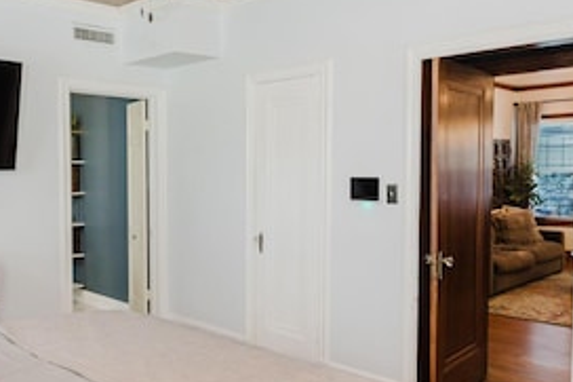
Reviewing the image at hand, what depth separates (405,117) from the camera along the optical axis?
354 cm

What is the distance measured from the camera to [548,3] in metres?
3.00

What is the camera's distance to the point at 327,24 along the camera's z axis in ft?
12.8

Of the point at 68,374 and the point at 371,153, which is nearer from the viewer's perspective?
the point at 68,374

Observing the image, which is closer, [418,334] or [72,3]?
[418,334]

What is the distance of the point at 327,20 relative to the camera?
12.8 feet

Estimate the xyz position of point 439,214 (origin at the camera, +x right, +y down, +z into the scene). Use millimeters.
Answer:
(852, 134, 3539)

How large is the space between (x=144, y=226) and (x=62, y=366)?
301 cm

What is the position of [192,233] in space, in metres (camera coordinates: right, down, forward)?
(-0.76, 0.34, 4.81)

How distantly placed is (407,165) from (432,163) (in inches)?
5.4

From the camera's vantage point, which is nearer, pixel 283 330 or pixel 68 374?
pixel 68 374

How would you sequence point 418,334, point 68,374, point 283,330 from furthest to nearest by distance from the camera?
point 283,330 > point 418,334 > point 68,374

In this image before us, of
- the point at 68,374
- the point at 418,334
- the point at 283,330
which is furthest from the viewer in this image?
the point at 283,330

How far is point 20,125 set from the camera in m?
4.14

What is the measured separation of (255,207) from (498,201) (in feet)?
17.0

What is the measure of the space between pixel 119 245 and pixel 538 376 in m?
3.72

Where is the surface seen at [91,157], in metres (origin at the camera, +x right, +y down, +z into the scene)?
(-2.00, -0.34, 6.09)

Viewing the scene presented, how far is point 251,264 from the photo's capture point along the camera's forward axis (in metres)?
4.42

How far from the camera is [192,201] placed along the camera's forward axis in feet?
15.8

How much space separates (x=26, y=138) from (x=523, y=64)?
3459mm

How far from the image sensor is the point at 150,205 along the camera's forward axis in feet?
16.4

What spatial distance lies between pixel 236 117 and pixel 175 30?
747 millimetres

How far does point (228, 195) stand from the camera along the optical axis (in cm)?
455
